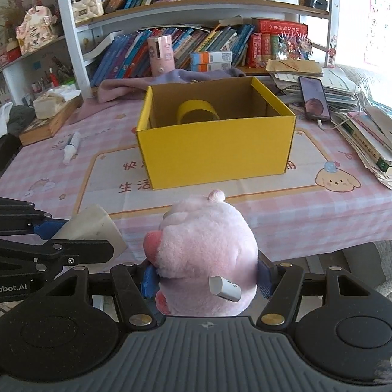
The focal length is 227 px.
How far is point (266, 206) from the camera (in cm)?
34.9
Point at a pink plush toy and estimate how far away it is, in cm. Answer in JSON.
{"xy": [204, 250], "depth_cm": 10.7}
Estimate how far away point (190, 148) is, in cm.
33.3
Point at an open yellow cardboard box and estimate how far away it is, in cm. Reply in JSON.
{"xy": [217, 148], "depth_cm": 34.1}
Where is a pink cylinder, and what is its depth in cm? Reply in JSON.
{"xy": [161, 56], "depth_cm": 63.8}
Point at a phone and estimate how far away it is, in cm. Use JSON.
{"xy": [314, 98], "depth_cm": 53.5}
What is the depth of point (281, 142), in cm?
34.3
